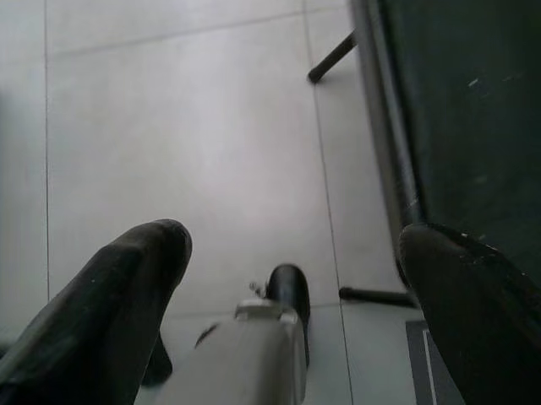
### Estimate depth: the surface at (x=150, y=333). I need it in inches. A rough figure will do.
approx. 3 in

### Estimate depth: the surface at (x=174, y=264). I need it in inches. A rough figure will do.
approx. 4 in

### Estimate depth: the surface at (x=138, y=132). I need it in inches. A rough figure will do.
approx. 27 in

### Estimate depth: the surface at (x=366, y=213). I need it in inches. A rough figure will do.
approx. 25 in

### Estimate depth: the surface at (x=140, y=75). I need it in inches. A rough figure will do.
approx. 27 in

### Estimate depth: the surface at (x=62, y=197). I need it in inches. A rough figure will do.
approx. 27 in

